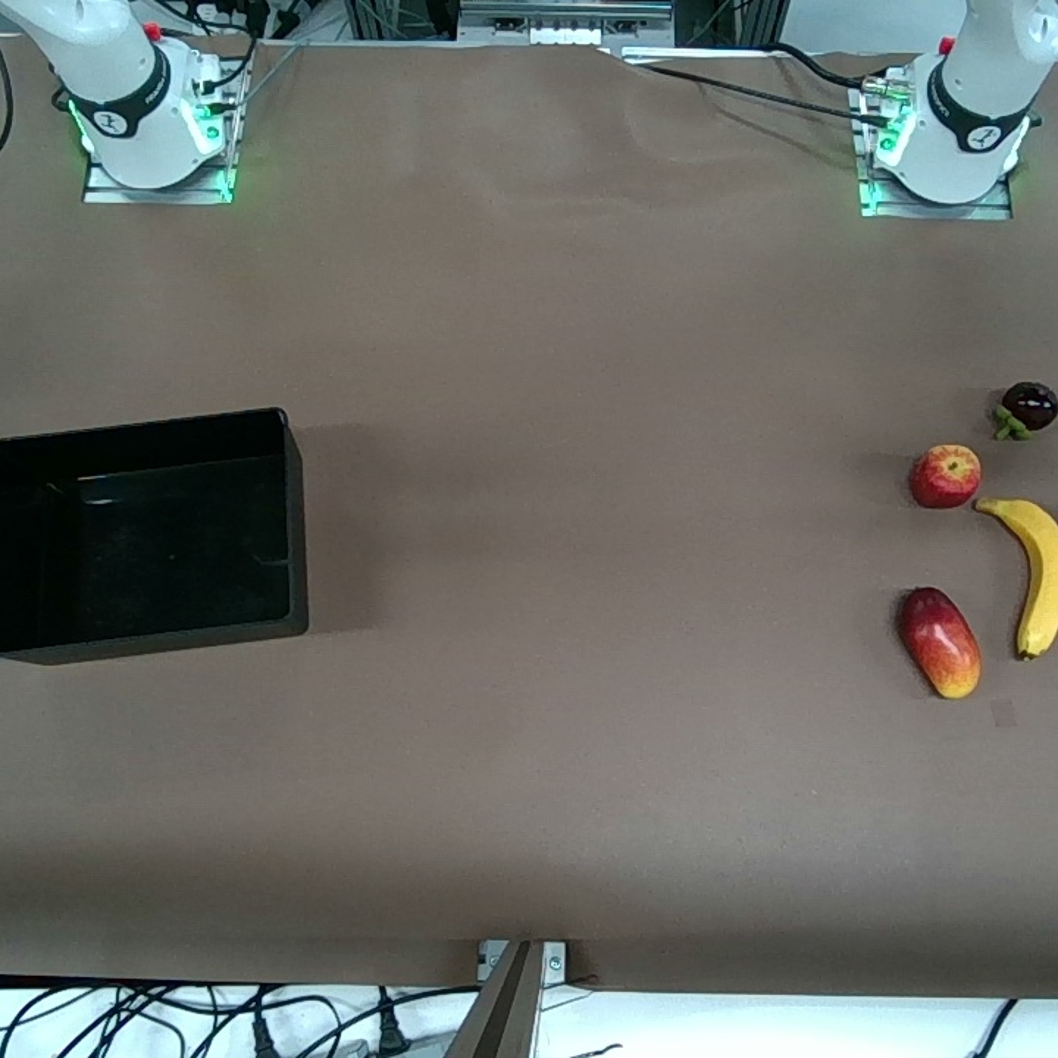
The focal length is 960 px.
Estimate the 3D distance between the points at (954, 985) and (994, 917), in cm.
7.9
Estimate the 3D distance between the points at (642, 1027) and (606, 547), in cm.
49.9
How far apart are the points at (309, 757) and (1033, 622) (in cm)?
80.3
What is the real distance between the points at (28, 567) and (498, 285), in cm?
64.7
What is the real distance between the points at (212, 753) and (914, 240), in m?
1.057
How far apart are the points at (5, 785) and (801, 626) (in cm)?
88.0
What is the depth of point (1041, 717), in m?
1.043
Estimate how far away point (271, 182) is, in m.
1.265
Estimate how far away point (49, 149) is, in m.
1.273
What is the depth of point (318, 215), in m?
1.253
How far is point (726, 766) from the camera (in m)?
1.028
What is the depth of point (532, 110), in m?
1.296
